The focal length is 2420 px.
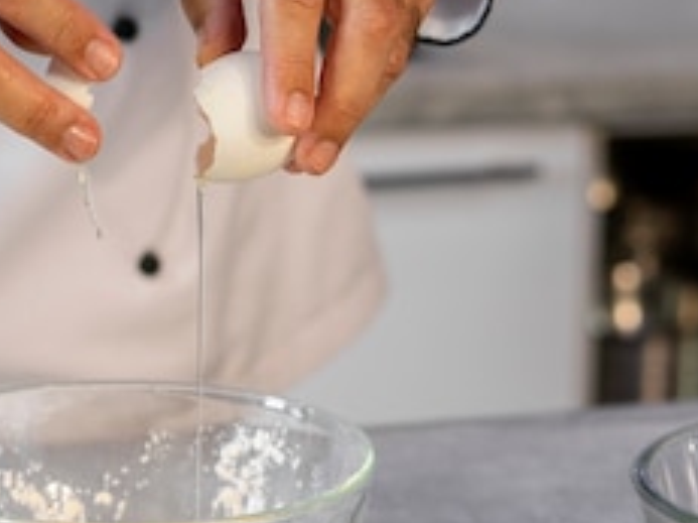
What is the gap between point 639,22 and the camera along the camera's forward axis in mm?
2657

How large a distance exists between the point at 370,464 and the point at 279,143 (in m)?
0.15

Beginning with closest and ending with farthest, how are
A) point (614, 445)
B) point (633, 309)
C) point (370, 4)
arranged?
point (370, 4) < point (614, 445) < point (633, 309)

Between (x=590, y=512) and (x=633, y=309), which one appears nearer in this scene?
(x=590, y=512)

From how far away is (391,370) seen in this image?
2.48 m

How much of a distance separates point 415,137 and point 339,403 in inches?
11.3

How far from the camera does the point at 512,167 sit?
8.01 feet

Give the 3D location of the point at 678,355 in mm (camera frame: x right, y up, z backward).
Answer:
(353, -101, -2644)

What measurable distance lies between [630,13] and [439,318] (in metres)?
0.46

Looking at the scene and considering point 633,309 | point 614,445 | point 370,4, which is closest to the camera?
point 370,4

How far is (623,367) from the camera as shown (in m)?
2.63

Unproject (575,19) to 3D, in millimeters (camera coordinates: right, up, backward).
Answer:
(245, 263, -2680)

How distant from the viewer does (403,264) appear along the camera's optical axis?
96.8 inches

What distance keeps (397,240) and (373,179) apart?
2.8 inches

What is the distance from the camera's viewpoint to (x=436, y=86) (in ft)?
7.86

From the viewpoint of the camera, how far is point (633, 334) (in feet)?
8.58

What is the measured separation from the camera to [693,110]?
251cm

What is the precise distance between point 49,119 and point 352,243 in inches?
31.1

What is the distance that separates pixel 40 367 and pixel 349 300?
29 cm

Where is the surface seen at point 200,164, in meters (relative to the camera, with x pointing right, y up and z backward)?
(-0.07, 0.04, -1.12)

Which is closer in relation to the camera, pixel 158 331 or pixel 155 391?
pixel 155 391

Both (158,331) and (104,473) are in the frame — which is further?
(158,331)

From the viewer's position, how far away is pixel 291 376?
1.79 m
